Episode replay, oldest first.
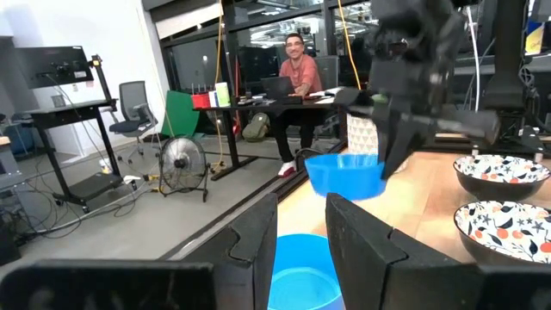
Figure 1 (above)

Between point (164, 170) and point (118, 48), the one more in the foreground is point (164, 170).
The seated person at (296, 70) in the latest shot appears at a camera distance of 2.32 meters.
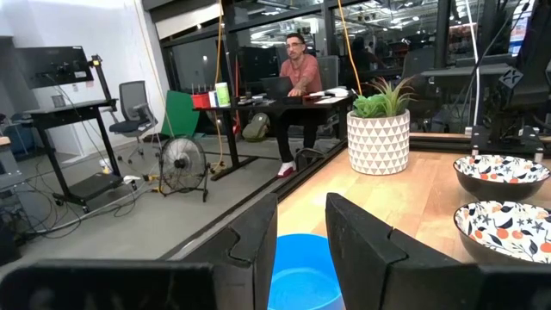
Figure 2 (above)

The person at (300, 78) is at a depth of 2.29 meters.
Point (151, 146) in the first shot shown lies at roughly 3.94 meters from the camera.
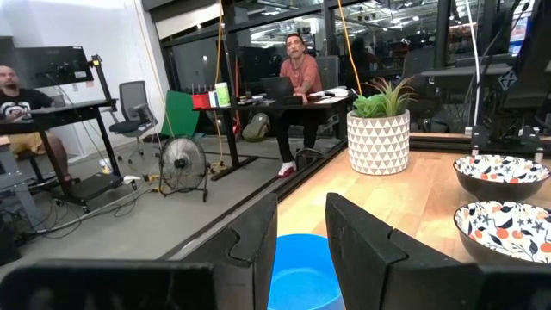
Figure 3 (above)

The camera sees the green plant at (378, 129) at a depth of 0.57 meters.
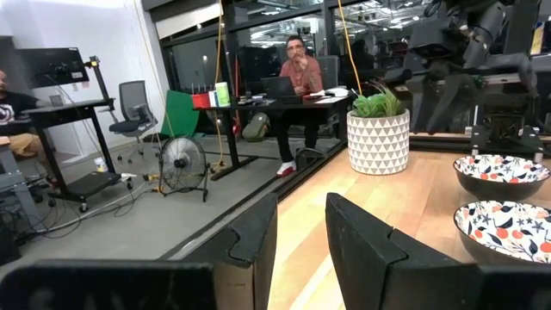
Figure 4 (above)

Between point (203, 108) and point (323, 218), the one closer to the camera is point (323, 218).
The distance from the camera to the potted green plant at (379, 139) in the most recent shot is 0.58 meters.
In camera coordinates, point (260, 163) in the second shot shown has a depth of 3.31 meters.
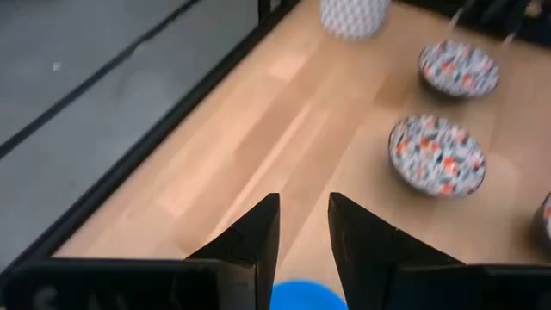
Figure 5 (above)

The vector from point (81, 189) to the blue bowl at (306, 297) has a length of 1.41 meters.
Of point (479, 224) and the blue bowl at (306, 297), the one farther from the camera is point (479, 224).
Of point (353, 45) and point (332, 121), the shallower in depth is point (332, 121).
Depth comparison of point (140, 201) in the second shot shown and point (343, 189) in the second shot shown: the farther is point (140, 201) in the second shot shown.
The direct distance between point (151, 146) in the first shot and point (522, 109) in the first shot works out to 4.08 meters.
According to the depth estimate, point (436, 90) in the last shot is 0.43 meters from the camera.
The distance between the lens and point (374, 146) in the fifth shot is 0.43 meters.
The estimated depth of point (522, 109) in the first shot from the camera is 0.55 meters.
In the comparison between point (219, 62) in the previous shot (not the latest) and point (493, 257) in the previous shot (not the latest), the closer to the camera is point (493, 257) in the previous shot (not the latest).
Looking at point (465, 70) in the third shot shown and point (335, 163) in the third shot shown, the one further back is point (465, 70) in the third shot shown.
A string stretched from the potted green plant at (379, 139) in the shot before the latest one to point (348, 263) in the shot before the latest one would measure 0.54 meters.
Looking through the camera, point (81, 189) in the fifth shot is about 1.32 meters away.
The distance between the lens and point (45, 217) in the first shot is 2.53 meters.
